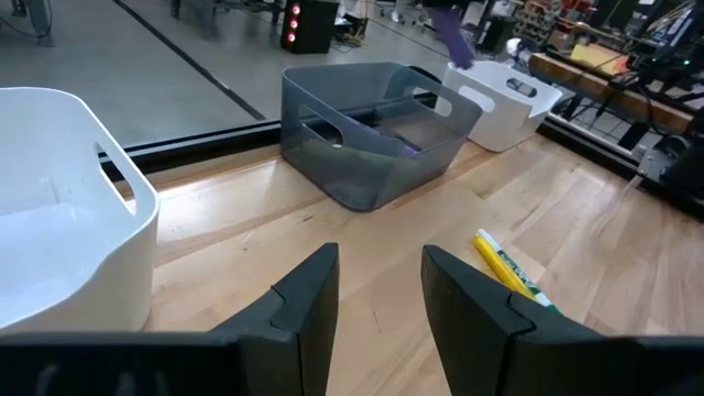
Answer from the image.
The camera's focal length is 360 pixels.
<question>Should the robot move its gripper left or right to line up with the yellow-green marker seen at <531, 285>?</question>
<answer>right</answer>
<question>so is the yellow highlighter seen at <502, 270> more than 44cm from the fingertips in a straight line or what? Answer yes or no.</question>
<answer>no</answer>
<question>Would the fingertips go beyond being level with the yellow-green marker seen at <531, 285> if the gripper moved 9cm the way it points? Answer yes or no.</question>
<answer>no</answer>
